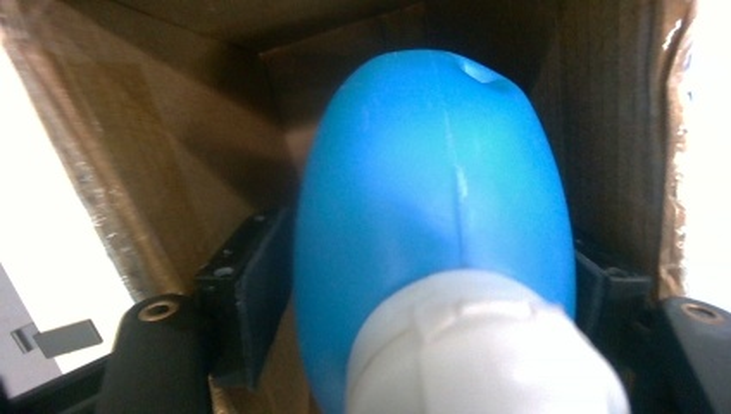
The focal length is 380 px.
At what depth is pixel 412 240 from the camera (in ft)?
0.211

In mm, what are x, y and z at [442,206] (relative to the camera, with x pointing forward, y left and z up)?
(65, -13, 0)

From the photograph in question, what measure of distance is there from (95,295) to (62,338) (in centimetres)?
4.7

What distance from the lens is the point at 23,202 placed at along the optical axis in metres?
0.252

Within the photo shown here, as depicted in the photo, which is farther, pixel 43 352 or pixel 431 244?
pixel 43 352

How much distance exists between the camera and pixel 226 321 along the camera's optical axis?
0.233 feet

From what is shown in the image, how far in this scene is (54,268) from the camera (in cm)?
26.6

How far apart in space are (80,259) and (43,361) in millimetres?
98

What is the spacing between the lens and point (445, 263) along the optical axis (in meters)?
0.064

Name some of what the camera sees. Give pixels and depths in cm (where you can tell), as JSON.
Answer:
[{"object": "white cap", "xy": [481, 344]}, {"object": "blue bottle", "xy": [431, 199], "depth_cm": 6.5}]

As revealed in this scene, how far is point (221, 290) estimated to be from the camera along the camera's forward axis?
0.070 m

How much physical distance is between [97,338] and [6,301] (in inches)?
2.75

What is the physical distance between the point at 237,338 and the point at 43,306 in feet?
0.975

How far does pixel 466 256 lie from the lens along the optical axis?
2.53 inches

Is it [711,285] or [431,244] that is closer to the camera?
[431,244]

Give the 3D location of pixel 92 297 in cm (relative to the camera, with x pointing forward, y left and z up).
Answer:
(27.3, 20.1, -6.6)

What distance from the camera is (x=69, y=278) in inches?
10.55
